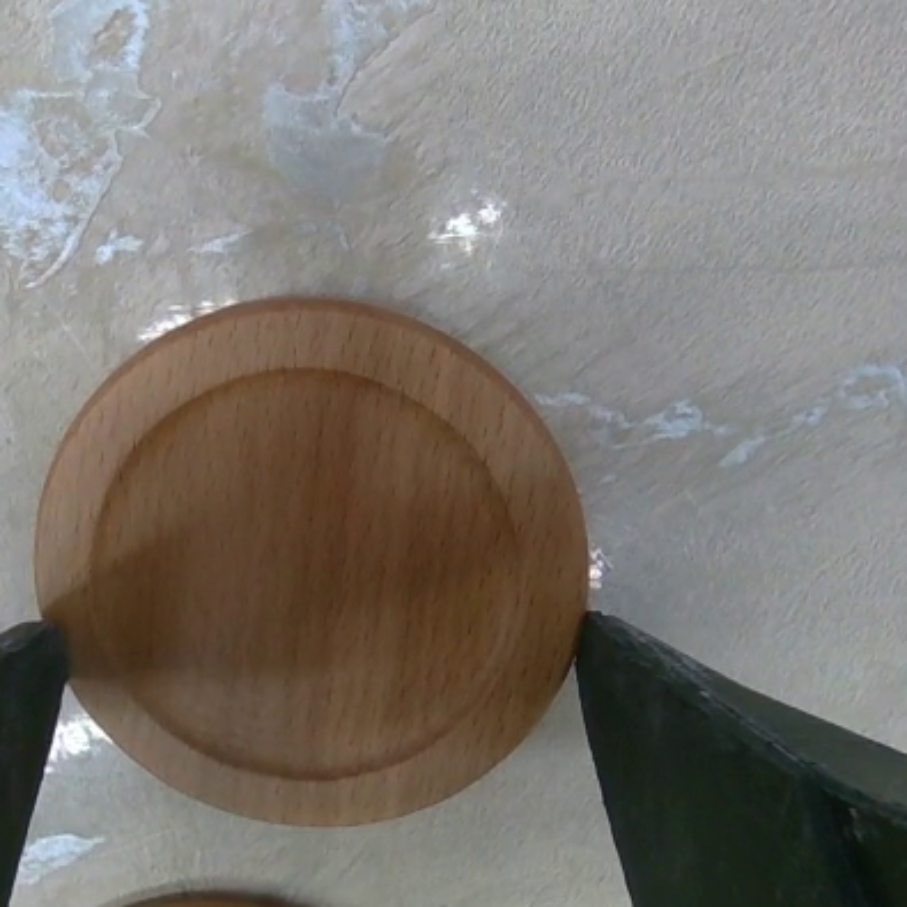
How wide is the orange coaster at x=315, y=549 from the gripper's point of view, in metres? About 0.089 metres.
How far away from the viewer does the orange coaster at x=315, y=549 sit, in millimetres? Roughly 147 millimetres from the viewpoint.
